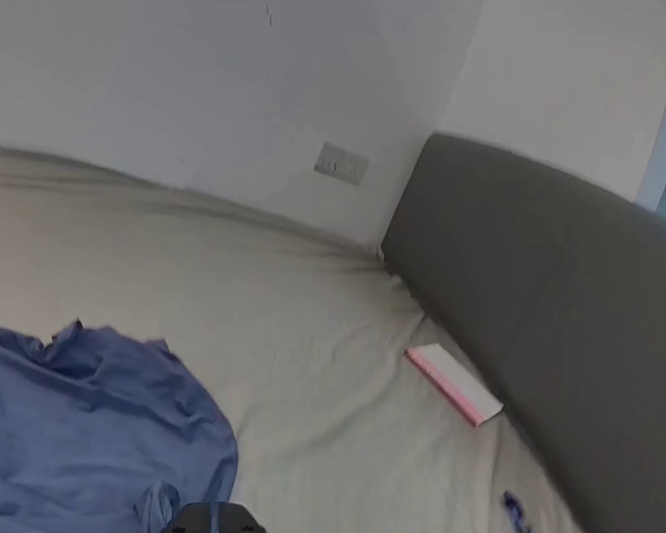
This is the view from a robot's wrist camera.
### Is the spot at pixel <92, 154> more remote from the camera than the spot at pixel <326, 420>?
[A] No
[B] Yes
B

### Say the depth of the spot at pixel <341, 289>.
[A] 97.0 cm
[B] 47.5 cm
A

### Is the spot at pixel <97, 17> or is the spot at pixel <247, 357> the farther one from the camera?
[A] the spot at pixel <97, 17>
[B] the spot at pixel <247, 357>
A

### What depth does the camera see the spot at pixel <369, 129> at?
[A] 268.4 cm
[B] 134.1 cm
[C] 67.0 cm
B

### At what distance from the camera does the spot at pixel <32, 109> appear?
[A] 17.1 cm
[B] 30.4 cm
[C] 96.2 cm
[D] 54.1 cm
C

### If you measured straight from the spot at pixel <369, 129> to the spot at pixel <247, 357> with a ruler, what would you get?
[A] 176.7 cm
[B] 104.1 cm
B

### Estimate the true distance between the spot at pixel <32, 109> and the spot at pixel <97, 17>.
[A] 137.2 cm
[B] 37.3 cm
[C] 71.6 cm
B

